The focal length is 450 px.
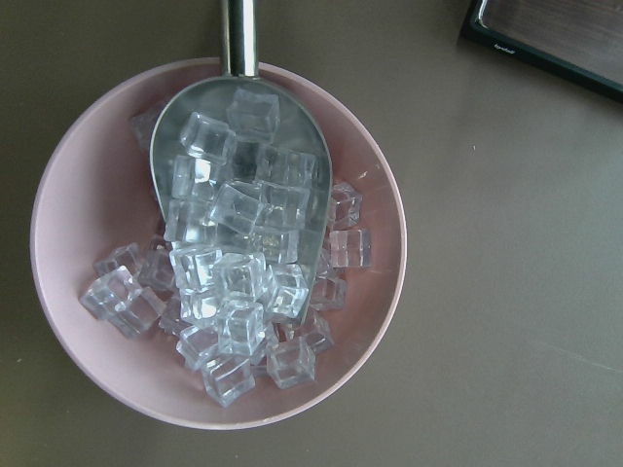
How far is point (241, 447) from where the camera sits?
350mm

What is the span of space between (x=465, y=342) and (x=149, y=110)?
0.282 m

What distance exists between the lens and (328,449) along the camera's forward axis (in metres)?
0.353

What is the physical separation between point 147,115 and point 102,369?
0.480 ft

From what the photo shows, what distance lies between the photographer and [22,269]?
331 mm

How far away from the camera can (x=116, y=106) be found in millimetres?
243

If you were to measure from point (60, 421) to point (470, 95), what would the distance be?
0.397 m

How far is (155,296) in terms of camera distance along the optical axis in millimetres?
286

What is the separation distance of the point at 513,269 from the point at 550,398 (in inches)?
4.35

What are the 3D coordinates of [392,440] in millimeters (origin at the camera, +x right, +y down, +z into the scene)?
(63, 165, 356)

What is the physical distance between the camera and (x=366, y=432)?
354 mm

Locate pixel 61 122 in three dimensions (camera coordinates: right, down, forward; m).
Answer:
(-0.182, -0.080, 0.326)

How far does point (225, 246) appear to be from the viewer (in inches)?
9.93

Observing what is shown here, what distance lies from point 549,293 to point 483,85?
0.559ft

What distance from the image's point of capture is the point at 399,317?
1.145ft

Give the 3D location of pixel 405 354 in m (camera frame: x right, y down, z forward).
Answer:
(0.072, 0.096, 0.351)

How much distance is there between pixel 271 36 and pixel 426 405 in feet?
1.005

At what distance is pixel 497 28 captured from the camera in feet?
1.097

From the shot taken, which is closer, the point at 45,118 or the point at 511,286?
the point at 45,118

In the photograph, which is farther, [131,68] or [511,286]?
[511,286]
